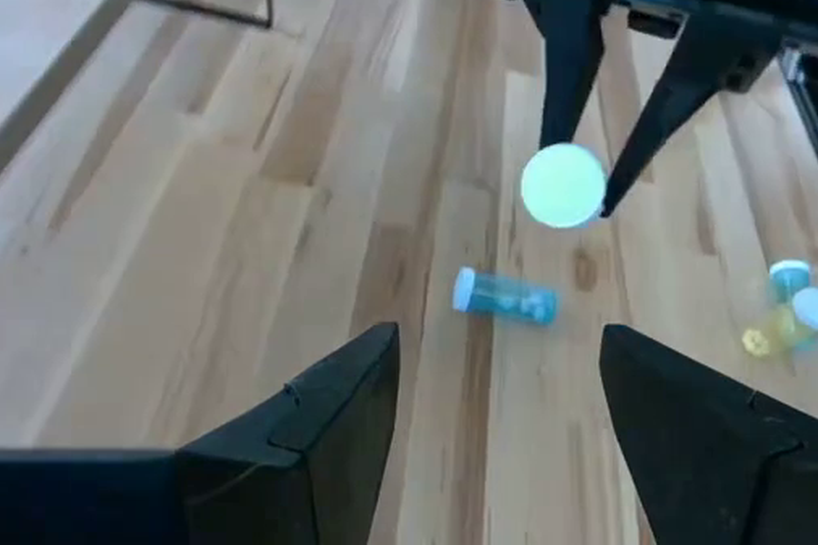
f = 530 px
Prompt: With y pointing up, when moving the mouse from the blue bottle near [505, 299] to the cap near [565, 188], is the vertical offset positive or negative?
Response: positive

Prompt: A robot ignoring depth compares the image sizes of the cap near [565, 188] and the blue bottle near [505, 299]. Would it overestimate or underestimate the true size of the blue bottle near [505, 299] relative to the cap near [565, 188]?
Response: underestimate

